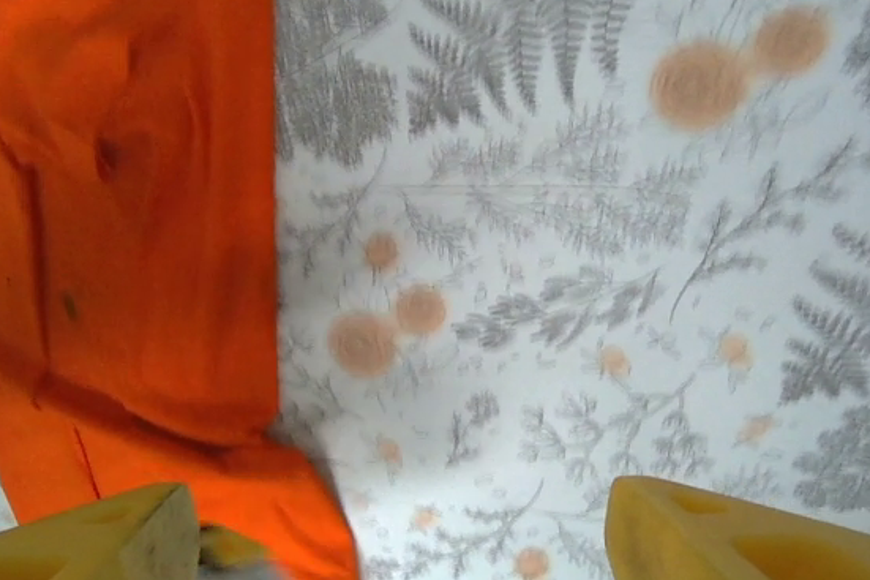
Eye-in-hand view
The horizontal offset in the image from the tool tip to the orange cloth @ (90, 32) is 168 mm to the left.
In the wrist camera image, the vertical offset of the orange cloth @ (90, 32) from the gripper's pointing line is 49 mm up.
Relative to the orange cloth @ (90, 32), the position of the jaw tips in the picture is lower.
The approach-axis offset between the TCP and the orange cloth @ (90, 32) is 297 mm.
